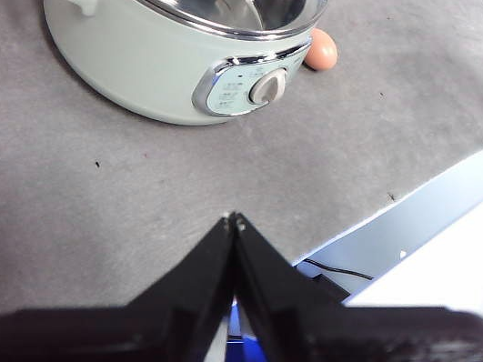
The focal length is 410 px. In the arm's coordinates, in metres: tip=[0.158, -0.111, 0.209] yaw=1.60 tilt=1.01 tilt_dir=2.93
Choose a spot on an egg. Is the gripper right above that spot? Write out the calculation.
Egg: pixel (322, 49)
Going straight down, the gripper lands at: (128, 342)
Error right in the image ≈ 0.189 m
Error up in the image ≈ 0.342 m
Image right, in the arm's axes = (cos(yaw), sin(yaw)) = (cos(1.60), sin(1.60)) = (-0.029, 1.000)
Image up, in the arm's axes = (-sin(yaw), cos(yaw)) = (-1.000, -0.029)
Move = error right × image right + error up × image up = 0.189 × (-0.029, 1.000) + 0.342 × (-1.000, -0.029) = (-0.347, 0.179) m
Target = tip + move = (0.158, -0.111) + (-0.347, 0.179) = (-0.189, 0.068) m
Length of the move = √((-0.347)² + 0.179²) = 0.390 m
Lined up (within 0.02 m)? 0.390 ≥ 0.02, so no
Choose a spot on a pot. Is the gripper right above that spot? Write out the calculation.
Pot: pixel (145, 45)
Going straight down, the gripper lands at: (128, 342)
Error right in the image ≈ -0.030 m (measured in the arm's xy plane; from this camera angle, the point appears right of the landing spot)
Error up in the image ≈ 0.179 m
Image right, in the arm's axes = (cos(yaw), sin(yaw)) = (cos(1.60), sin(1.60)) = (-0.029, 1.000)
Image up, in the arm's axes = (-sin(yaw), cos(yaw)) = (-1.000, -0.029)
Move = error right × image right + error up × image up = -0.030 × (-0.029, 1.000) + 0.179 × (-1.000, -0.029) = (-0.178, -0.035) m
Target = tip + move = (0.158, -0.111) + (-0.178, -0.035) = (-0.020, -0.146) m
Length of the move = √((-0.178)² + (-0.035)²) = 0.181 m
Lined up (within 0.02 m)? 0.181 ≥ 0.02, so no
